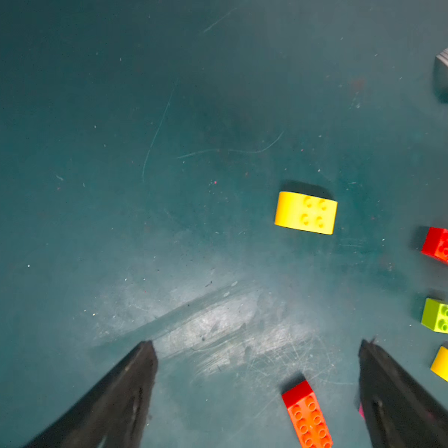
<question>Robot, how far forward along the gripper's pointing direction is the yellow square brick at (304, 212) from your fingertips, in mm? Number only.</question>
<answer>156</answer>
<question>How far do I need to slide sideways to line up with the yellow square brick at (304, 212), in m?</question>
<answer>0.044 to the right</answer>
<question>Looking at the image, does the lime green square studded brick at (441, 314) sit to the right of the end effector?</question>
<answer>yes</answer>
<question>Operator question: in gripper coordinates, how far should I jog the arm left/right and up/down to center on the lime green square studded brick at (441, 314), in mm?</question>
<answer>214 to the right; 142 down</answer>
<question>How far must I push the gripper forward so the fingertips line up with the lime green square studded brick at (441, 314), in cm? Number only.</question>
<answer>15.2</answer>
